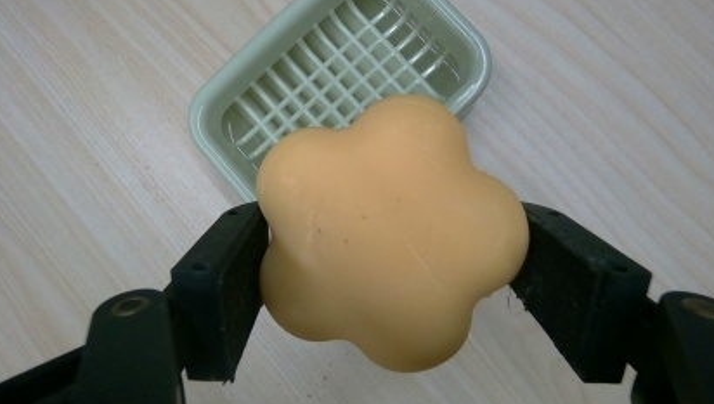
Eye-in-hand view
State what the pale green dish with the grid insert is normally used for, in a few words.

Holding and draining soap

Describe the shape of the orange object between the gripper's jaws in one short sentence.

It is shaped like a flower with five rounded petals.

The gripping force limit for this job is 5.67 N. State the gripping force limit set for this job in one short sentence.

The gripping force limit is 5.67 N.

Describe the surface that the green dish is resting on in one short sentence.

It rests on a light surface with a wood-grain pattern.

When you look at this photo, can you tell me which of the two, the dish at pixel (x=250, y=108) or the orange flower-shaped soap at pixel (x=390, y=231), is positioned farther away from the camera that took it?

dish

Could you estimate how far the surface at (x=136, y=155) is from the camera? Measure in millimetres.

198

